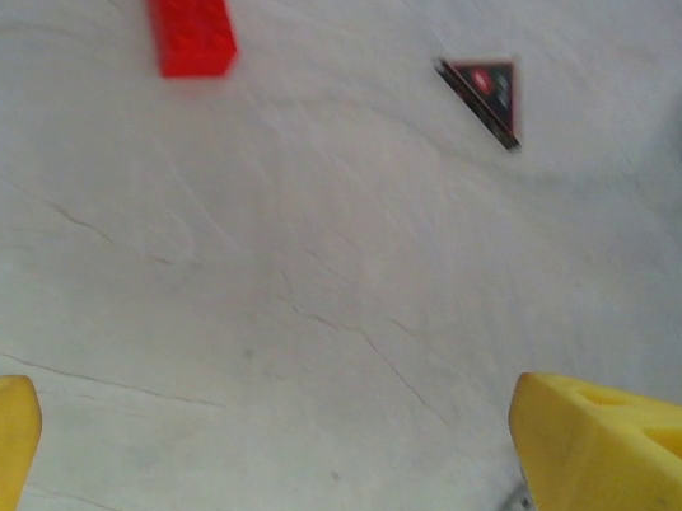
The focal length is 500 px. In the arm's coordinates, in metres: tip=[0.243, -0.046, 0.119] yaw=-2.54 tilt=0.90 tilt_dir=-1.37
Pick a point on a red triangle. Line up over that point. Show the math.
Red triangle: at (482, 95)
Spot straight below the gripper: (149, 400)
Gap right in the picture ≈ 0.181 m
Gap up in the picture ≈ 0.166 m
Picture right, in the arm's axes = (cos(yaw), sin(yaw)) = (cos(-2.54), sin(-2.54)) = (-0.824, -0.566)
Picture up, in the arm's axes = (-sin(yaw), cos(yaw)) = (0.566, -0.824)
Move = gap right · picture right + gap up · picture up = 0.181 · (-0.824, -0.566) + 0.166 · (0.566, -0.824) = (-0.055, -0.239) m
Target = tip + move = (0.243, -0.046) + (-0.055, -0.239) = (0.188, -0.285) m
Length of the move = √((-0.055)² + (-0.239)²) = 0.245 m
Lined up already (within 0.02 m)? 0.245 ≥ 0.02, so no
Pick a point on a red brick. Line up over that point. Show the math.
Red brick: at (188, 4)
Spot straight below the gripper: (149, 400)
Gap right in the picture ≈ 0.000 m
Gap up in the picture ≈ 0.160 m
Picture right, in the arm's axes = (cos(yaw), sin(yaw)) = (cos(-2.54), sin(-2.54)) = (-0.824, -0.566)
Picture up, in the arm's axes = (-sin(yaw), cos(yaw)) = (0.566, -0.824)
Move = gap right · picture right + gap up · picture up = 0.000 · (-0.824, -0.566) + 0.160 · (0.566, -0.824) = (0.091, -0.132) m
Target = tip + move = (0.243, -0.046) + (0.091, -0.132) = (0.334, -0.178) m
Length of the move = √(0.091² + (-0.132)²) = 0.160 m
Lined up already (within 0.02 m)? 0.160 ≥ 0.02, so no
